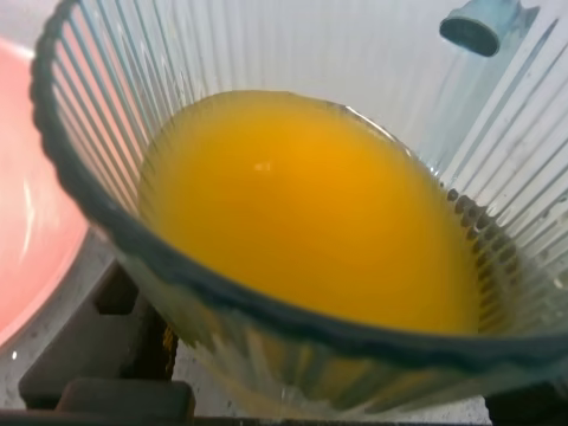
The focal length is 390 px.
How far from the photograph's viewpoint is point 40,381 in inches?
2.48

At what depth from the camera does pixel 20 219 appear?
6.02 inches

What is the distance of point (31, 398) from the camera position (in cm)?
6.1

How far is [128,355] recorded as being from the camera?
69 mm

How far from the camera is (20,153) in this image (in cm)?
15.3

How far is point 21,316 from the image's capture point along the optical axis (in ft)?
0.34

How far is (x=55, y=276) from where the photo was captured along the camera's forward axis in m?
0.11

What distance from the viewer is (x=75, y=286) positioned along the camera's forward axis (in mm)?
176

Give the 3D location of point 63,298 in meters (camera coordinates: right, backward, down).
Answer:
(-0.099, -0.171, 0.038)

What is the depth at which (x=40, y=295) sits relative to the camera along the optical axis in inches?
4.21

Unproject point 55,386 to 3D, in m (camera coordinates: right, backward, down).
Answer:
(-0.038, -0.062, 0.029)
